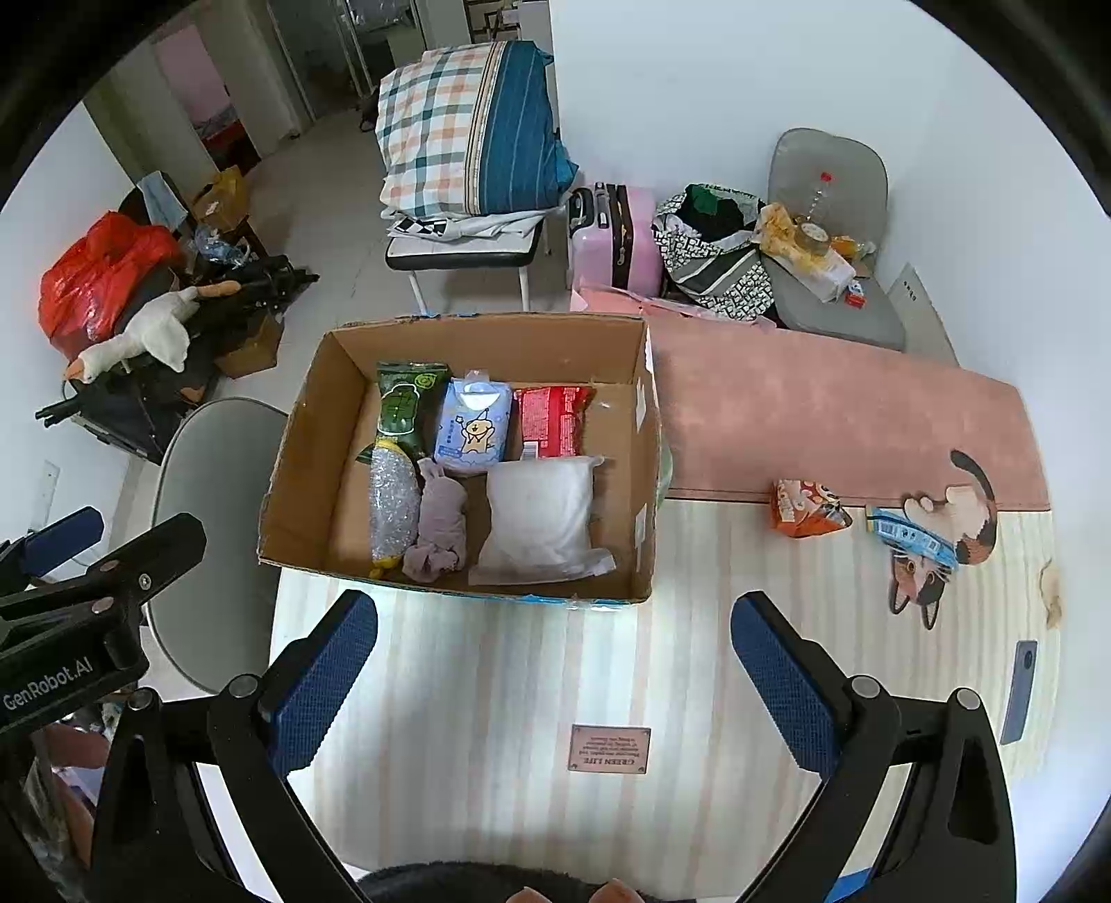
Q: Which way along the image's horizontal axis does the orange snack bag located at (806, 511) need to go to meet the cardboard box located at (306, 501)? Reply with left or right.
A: left
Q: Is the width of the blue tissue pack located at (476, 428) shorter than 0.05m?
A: no
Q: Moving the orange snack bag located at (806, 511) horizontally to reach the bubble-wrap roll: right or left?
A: left
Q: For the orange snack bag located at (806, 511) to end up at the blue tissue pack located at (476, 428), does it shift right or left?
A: left
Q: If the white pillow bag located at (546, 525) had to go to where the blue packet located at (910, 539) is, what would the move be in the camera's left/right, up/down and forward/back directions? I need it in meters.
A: right 0.414, then down 0.033, then forward 0.002
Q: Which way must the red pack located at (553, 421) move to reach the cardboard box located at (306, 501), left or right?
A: left
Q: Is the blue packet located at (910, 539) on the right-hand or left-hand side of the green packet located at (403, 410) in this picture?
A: right
